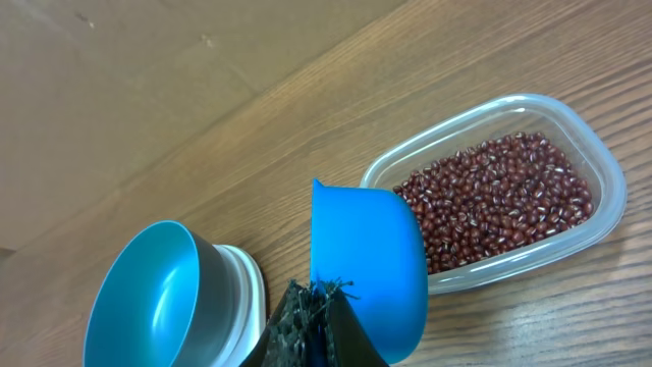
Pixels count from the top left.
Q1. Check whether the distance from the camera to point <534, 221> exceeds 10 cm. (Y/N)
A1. Y

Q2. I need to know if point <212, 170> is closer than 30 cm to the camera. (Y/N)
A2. N

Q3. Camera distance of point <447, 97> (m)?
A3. 0.350 m

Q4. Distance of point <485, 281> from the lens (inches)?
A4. 8.0 in

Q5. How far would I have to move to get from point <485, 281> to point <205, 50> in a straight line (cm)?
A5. 45.9 cm

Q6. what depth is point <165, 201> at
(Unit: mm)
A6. 560 mm

